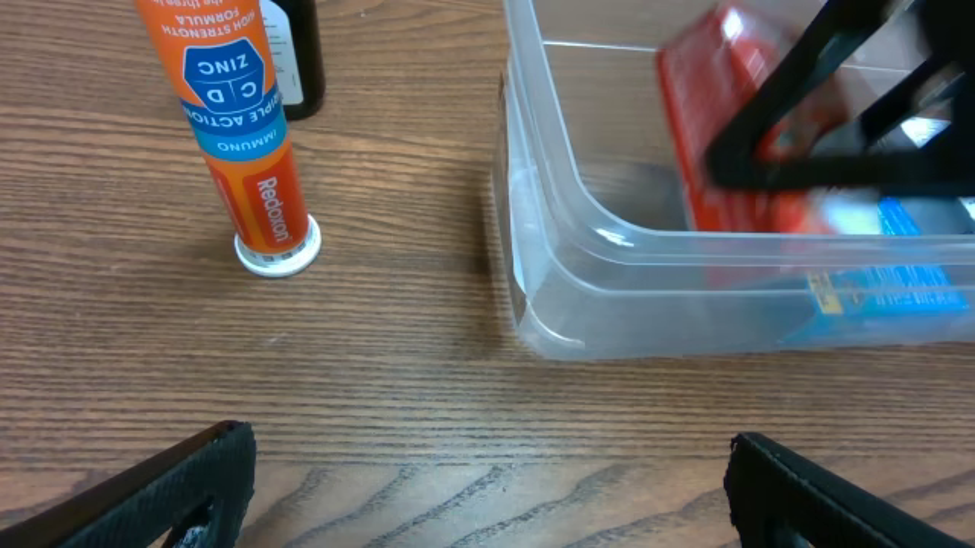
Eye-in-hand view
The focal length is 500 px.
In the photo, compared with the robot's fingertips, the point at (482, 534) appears lower.
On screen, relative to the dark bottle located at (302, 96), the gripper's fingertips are lower.
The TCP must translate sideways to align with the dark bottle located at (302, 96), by 9.1 cm left.
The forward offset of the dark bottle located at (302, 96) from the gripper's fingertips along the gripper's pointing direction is 18.4 cm.
